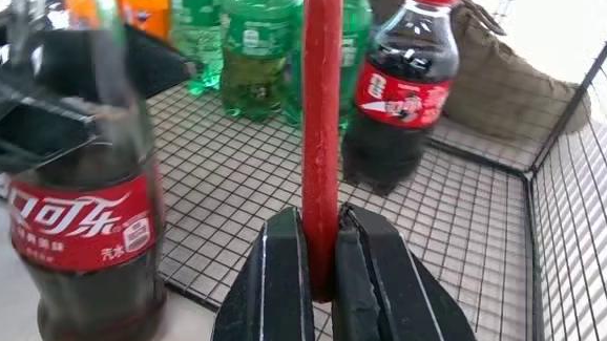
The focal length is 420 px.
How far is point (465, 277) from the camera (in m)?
0.260
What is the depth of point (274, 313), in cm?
6.1
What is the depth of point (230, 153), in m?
0.331
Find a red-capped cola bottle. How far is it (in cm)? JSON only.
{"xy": [410, 70], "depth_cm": 25.0}
